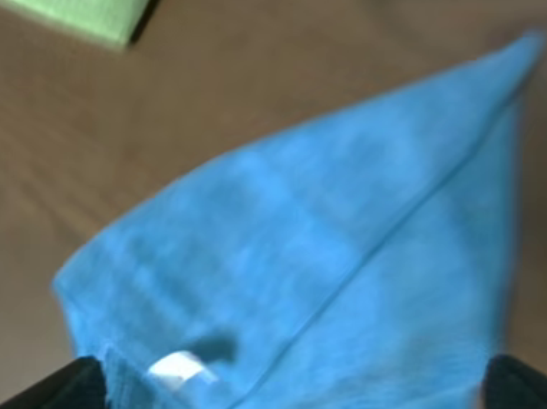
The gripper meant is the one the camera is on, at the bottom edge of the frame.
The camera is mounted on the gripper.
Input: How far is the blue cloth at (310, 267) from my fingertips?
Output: Approximately 19.0 centimetres
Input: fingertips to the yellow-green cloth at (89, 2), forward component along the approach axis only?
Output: Approximately 28.8 centimetres
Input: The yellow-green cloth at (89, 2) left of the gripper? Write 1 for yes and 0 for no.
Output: 1
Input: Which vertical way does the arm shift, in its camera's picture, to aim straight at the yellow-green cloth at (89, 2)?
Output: Up
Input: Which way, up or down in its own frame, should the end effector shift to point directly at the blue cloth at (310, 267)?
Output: Down
